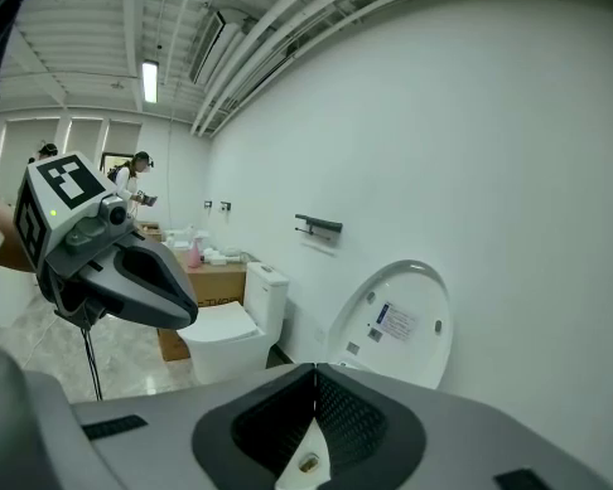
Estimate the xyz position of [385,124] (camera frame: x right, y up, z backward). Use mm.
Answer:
(373, 601, -823)

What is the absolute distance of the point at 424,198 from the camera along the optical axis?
675 mm

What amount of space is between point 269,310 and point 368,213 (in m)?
0.742

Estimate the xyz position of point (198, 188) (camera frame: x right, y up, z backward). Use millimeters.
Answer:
(-2376, 1295, -3917)

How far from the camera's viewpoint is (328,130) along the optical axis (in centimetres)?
111.7

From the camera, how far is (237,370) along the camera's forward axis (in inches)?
39.25

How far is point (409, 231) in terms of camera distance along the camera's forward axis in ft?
2.340

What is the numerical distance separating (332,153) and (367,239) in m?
0.576

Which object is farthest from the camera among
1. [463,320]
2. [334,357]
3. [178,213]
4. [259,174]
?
[178,213]

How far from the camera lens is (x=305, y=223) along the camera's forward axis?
45.23 inches

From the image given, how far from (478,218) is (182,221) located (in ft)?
15.449

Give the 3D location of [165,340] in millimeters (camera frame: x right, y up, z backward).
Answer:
(-942, -603, -1003)

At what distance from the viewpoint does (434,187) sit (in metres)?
0.646

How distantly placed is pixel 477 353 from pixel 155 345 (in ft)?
6.276

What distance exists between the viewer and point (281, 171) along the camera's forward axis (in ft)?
4.846

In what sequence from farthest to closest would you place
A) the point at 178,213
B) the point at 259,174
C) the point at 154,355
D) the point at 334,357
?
the point at 178,213 → the point at 259,174 → the point at 154,355 → the point at 334,357

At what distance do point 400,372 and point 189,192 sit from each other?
4671 millimetres

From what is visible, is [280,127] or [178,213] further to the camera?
[178,213]

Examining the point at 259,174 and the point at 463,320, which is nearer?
the point at 463,320

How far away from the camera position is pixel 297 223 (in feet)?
4.190

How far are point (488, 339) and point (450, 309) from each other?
0.199 metres

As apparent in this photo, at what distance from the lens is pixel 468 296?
514mm
